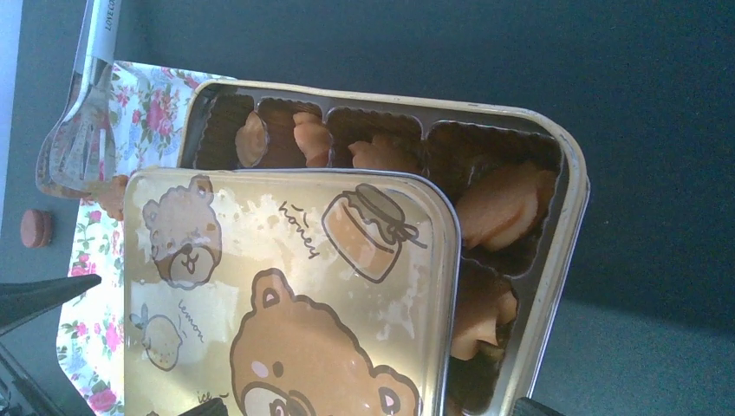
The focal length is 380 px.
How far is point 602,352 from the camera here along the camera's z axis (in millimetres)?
139

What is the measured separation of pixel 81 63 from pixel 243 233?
0.27 m

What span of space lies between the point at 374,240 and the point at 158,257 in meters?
0.13

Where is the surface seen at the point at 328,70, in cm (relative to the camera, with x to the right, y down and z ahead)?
(-2.0, -7.9, 21.5)

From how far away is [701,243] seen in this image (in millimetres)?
125

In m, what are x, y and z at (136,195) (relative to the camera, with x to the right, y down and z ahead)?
(-0.119, -0.007, 0.196)

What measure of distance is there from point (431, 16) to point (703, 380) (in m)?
0.18

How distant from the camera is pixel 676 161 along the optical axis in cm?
12.9

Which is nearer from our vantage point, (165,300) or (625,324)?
(625,324)

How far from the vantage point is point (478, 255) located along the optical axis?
12.6cm

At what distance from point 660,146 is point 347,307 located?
0.408ft

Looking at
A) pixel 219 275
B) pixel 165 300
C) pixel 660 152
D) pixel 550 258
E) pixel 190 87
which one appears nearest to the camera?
pixel 550 258

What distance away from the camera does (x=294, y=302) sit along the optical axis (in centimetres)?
14.1

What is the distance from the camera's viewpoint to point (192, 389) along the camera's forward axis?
176 mm

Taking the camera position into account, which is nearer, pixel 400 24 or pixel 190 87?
pixel 400 24

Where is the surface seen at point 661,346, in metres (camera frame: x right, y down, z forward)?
(0.105, 0.048, 0.130)

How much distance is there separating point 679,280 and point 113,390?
412 millimetres

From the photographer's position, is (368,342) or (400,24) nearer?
(368,342)

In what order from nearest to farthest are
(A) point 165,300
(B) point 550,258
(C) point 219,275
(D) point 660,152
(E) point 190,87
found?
(B) point 550,258 < (D) point 660,152 < (C) point 219,275 < (A) point 165,300 < (E) point 190,87

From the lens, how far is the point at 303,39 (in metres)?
0.23

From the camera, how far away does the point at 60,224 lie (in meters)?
0.42

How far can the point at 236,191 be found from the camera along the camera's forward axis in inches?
6.23

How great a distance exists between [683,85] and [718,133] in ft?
0.07
